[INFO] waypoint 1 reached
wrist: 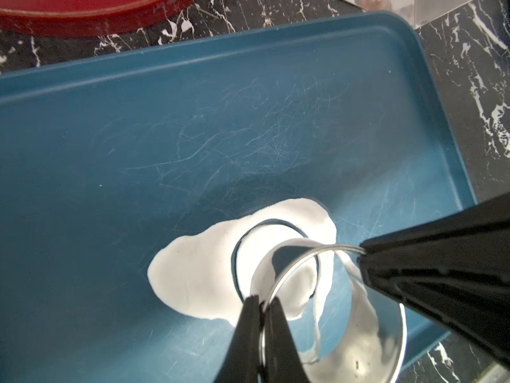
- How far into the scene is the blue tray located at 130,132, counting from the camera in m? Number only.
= 0.145
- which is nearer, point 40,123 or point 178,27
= point 40,123
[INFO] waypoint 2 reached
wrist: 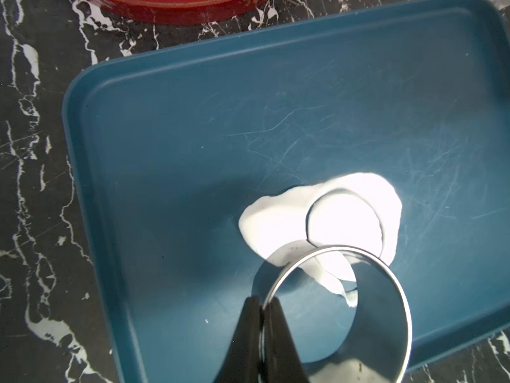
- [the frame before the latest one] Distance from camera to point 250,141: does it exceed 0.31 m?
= No
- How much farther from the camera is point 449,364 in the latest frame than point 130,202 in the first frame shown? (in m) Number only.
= 0.035
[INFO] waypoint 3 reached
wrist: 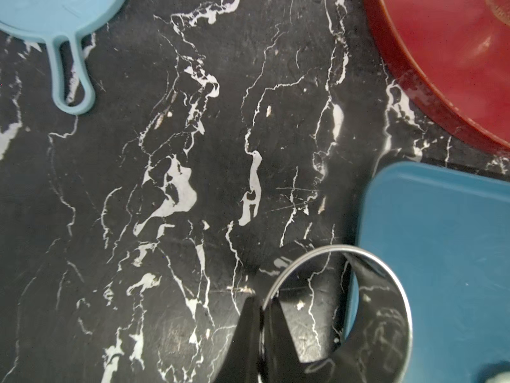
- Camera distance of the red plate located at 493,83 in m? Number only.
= 0.167
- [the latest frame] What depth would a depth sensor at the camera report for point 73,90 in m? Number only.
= 0.158
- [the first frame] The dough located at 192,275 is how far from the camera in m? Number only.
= 0.143
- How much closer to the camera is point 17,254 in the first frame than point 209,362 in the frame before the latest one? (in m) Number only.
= 0.030
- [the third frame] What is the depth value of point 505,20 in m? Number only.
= 0.173
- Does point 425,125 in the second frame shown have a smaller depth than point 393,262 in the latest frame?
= No
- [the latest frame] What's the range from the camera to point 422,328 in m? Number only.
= 0.147
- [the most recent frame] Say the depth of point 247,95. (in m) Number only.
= 0.161
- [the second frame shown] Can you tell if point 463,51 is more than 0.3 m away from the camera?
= No
